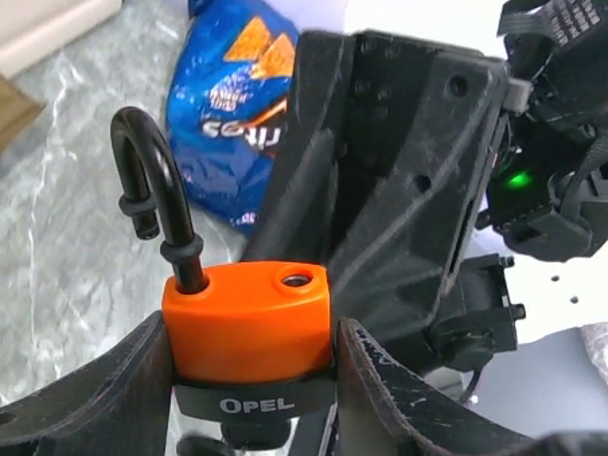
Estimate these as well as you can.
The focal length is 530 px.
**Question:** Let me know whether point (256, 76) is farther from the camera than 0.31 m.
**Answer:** yep

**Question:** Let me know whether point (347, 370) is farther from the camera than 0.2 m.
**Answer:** nope

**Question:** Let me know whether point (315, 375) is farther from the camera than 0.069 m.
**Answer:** yep

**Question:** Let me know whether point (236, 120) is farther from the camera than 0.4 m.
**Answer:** yep

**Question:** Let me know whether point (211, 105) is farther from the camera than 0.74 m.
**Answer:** nope

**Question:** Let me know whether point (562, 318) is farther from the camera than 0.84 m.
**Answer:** nope

